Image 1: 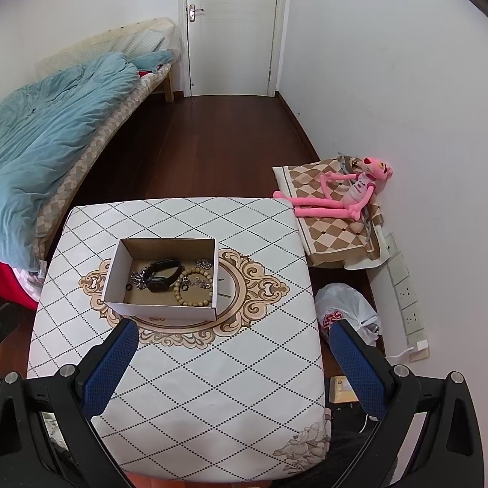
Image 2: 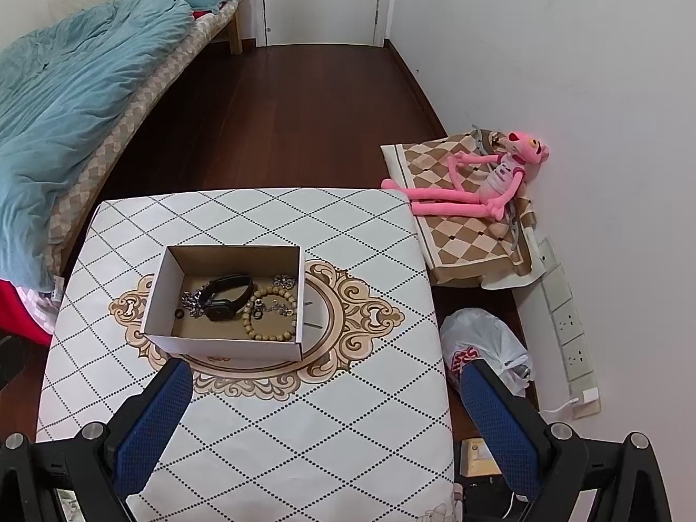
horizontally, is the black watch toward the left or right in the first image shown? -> Left
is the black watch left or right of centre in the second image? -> Left
